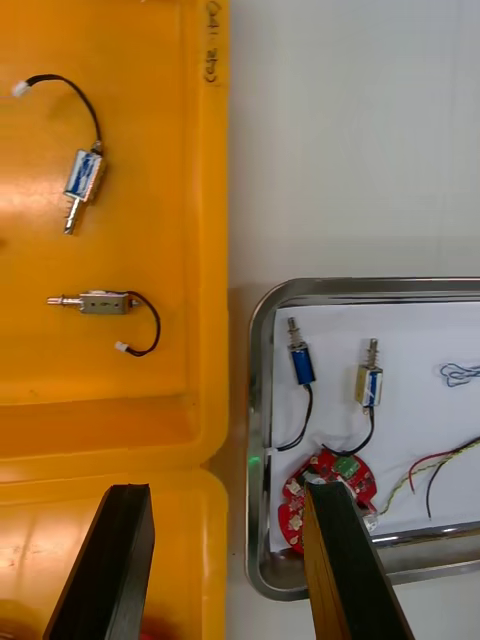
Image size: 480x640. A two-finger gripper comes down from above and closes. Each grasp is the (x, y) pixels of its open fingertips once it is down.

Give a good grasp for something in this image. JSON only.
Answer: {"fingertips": [[345, 377], [386, 379]]}

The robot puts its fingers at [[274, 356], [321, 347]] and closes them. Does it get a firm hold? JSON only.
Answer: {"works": true}

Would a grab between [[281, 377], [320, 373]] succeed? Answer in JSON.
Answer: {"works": true}

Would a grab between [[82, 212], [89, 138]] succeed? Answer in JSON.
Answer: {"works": false, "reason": "finger_hits_object"}

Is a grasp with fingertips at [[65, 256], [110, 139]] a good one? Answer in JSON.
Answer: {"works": false, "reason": "blocked"}

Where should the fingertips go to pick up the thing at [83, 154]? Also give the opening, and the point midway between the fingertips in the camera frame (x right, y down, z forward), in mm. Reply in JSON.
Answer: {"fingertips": [[51, 184], [110, 207]], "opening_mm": 39, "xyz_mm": [-97, -75, 256]}

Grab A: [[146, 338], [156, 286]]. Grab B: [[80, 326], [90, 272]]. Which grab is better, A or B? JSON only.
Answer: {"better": "B", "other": "slips"}

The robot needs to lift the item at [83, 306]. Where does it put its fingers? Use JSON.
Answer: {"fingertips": [[103, 328], [112, 273]]}

